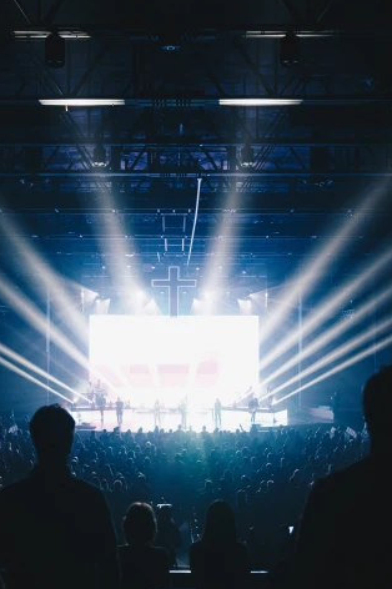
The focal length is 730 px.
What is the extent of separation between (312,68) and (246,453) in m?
7.47

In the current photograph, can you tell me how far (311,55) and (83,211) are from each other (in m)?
6.94

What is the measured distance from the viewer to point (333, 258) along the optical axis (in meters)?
26.4

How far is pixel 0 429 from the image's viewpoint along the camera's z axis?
20.4 m

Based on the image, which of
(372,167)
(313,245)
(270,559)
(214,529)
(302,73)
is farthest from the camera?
(313,245)

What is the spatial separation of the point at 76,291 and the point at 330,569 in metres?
29.2

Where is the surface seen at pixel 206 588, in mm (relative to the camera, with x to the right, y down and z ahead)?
(66, 1859, 4601)

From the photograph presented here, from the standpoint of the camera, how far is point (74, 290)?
3070 centimetres

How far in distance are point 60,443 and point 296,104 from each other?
31.6ft

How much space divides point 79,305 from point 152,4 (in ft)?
74.0

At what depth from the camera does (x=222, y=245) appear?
83.9 feet

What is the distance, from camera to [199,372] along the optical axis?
3204 cm

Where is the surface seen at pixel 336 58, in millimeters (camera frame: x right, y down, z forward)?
(2511, -4243, 13279)

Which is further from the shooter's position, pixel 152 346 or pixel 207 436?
pixel 152 346

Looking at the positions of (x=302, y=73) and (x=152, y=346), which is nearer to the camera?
(x=302, y=73)

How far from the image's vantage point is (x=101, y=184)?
17.5m

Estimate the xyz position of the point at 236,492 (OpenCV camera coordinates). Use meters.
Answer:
(0.58, 2.84, 10.47)

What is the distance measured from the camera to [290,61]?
29.4 ft

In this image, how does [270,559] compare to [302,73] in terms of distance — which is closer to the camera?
[270,559]

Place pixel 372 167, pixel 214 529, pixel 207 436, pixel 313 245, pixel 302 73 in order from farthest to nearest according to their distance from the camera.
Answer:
pixel 313 245, pixel 207 436, pixel 372 167, pixel 302 73, pixel 214 529

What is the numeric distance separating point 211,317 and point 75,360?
6262mm

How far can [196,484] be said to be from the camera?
1186cm

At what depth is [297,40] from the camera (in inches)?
350
